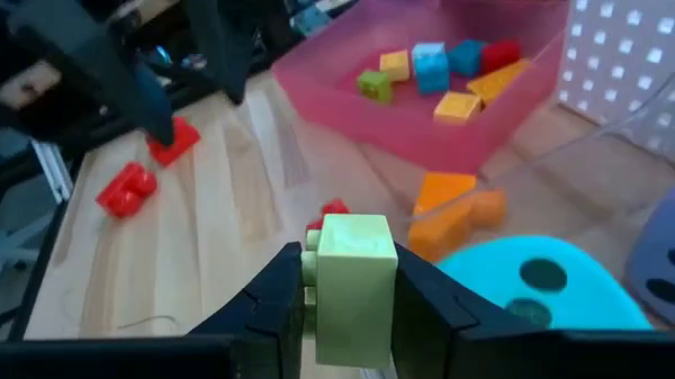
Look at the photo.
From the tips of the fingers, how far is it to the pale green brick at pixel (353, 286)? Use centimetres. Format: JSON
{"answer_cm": 2.0}
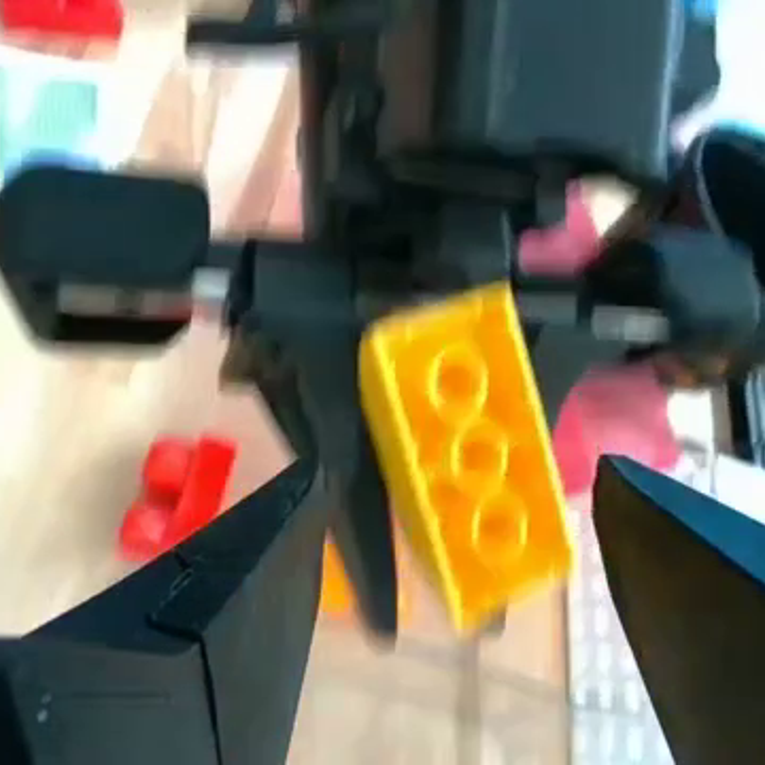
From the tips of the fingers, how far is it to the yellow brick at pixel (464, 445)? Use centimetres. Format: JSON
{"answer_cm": 2.9}
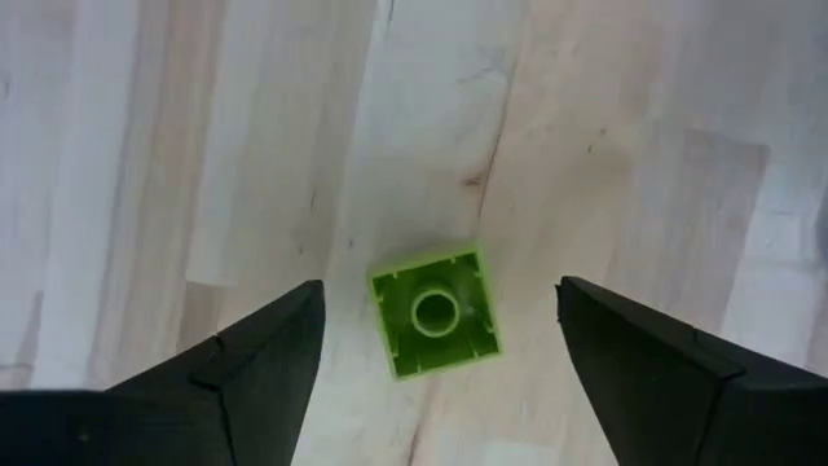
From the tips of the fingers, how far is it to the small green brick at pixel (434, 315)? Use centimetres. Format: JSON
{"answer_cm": 1.4}
